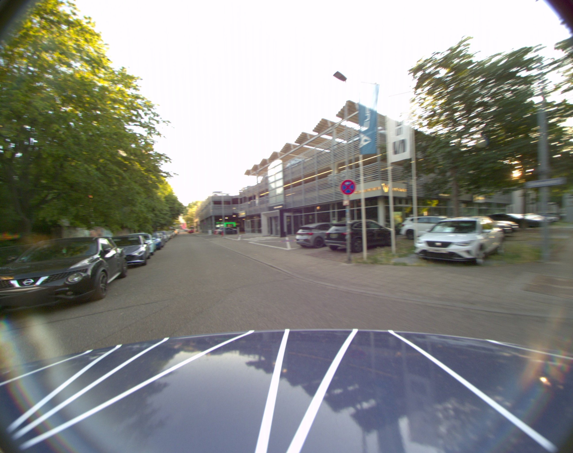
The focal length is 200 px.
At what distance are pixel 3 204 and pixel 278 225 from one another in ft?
64.8

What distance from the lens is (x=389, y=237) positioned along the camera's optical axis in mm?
11104

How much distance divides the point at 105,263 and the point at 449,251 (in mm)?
10057

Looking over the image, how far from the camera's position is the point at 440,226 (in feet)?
25.6

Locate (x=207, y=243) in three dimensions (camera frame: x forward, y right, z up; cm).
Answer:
(2359, -941, -174)

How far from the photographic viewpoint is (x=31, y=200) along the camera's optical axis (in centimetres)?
1026

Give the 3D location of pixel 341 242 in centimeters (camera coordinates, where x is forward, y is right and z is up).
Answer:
(986, 264, -66)

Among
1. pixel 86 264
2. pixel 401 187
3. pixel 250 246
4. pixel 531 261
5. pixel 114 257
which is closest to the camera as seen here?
pixel 86 264

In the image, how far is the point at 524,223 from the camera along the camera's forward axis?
2157cm

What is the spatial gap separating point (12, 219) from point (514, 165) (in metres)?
22.4

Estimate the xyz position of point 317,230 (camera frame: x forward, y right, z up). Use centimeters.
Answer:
(1254, 185, -10)

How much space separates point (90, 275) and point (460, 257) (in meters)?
9.77

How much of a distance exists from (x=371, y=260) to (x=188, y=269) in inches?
298

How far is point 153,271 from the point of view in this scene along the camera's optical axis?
8.51m

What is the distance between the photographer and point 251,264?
9.48 meters

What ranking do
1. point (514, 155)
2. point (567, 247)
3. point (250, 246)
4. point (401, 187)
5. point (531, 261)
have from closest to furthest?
point (531, 261) < point (514, 155) < point (567, 247) < point (401, 187) < point (250, 246)

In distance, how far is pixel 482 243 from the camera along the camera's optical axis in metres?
6.40

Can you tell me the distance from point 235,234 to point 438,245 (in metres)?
35.2

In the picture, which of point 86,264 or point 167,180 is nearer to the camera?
point 86,264

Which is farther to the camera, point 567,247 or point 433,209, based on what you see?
point 433,209

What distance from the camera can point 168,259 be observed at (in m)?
11.9

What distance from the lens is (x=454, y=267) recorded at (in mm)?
6580

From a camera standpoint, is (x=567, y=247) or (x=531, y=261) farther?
(x=567, y=247)
